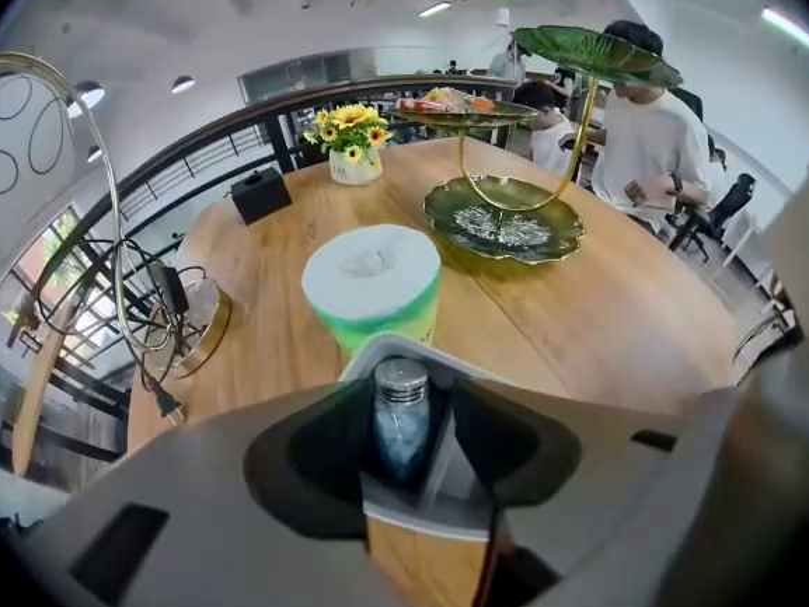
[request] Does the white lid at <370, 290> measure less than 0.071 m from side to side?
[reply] No
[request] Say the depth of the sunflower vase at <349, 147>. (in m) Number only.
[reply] 0.368
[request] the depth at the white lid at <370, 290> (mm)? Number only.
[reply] 127
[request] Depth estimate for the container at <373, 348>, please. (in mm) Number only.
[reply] 121
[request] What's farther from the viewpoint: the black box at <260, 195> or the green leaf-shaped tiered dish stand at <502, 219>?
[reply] black box
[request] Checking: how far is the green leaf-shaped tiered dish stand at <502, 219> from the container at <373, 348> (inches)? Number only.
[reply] 11.7
